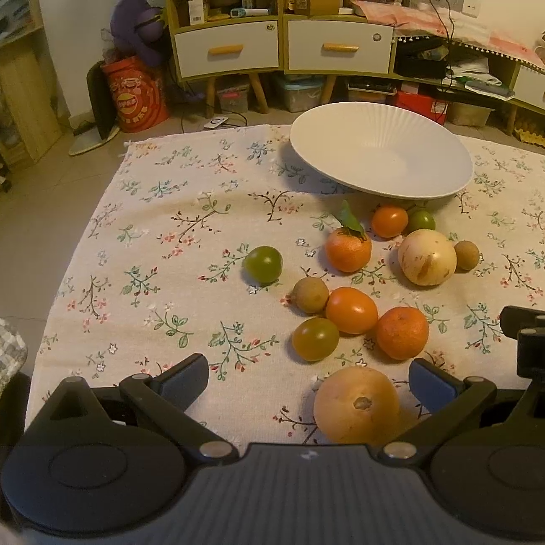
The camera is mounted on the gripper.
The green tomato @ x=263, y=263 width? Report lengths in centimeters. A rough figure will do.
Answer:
3
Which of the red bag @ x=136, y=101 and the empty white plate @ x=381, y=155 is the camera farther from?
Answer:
red bag
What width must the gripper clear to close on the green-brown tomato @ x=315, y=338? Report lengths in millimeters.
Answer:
31
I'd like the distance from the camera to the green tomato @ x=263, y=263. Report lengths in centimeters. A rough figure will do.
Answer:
24
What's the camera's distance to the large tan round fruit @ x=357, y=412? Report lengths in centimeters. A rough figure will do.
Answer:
16
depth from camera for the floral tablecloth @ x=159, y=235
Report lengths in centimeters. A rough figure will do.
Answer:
28
